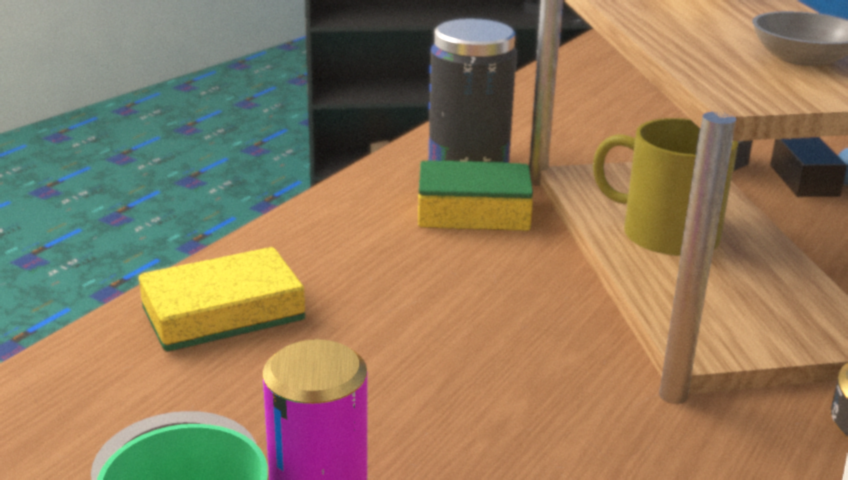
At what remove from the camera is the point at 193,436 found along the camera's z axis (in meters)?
0.56

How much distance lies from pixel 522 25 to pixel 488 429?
1514 millimetres

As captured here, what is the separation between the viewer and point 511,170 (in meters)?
0.98

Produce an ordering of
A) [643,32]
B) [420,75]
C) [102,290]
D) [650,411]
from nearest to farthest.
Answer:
[650,411], [643,32], [102,290], [420,75]

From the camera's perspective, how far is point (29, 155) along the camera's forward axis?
2690 millimetres

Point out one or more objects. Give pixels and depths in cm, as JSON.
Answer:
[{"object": "mug", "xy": [659, 182], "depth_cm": 87.0}, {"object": "jar", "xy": [472, 91], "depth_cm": 99.1}]

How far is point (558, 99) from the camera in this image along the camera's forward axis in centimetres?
126.3

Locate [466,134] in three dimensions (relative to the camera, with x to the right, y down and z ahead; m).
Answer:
(0.041, -0.101, 1.011)

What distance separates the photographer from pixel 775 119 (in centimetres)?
65.5

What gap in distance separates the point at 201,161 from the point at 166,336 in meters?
1.96

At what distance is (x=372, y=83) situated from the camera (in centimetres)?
225.6

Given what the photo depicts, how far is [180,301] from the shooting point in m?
0.79

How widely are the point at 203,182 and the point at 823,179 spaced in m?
1.80

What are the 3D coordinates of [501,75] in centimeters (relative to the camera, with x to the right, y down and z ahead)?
(7.3, -15.4, 99.2)

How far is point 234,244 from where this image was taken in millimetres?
928

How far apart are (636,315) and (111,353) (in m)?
0.39

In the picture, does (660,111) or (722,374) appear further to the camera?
(660,111)

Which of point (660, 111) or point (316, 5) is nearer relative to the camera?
point (660, 111)
